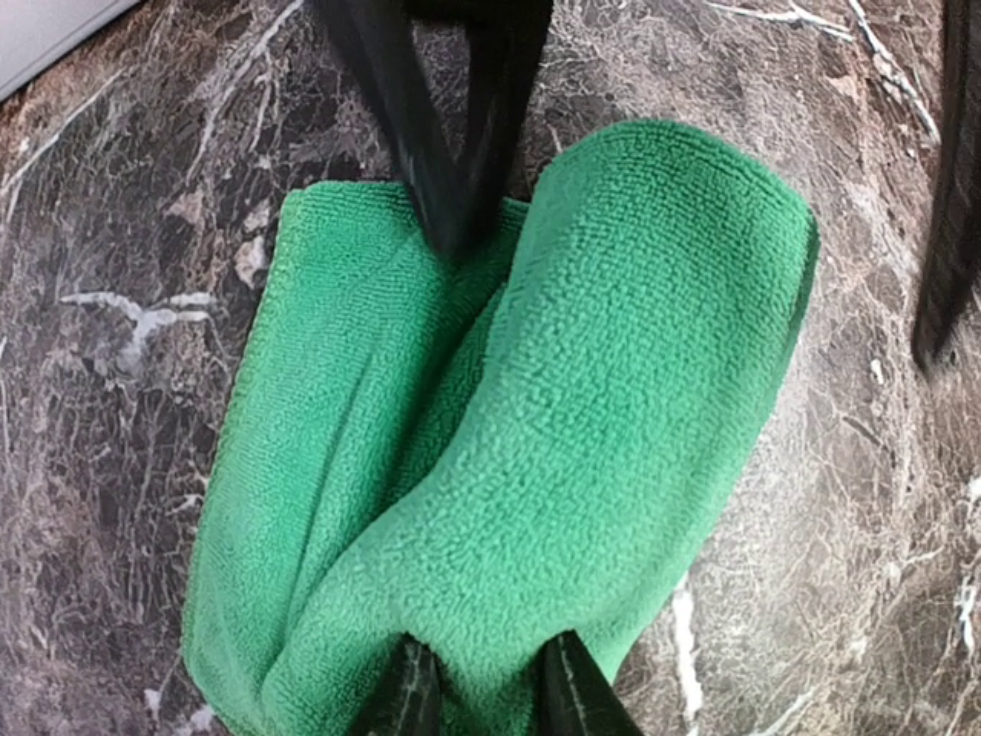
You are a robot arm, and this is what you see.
Taken left-right from the claw, the plain bright green terry-cloth towel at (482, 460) is located 0.002 m to the left.
In the end effector frame, the vertical misalignment between the approach axis and the plain bright green terry-cloth towel is 0.043 m up.
